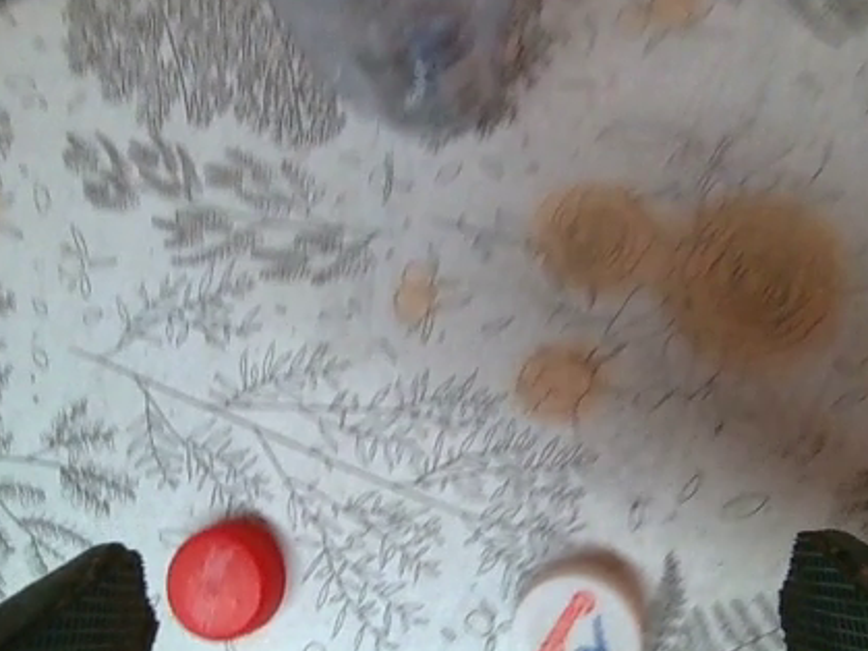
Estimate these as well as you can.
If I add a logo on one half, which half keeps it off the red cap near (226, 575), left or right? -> right
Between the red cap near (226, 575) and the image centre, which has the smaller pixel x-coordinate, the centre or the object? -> the object
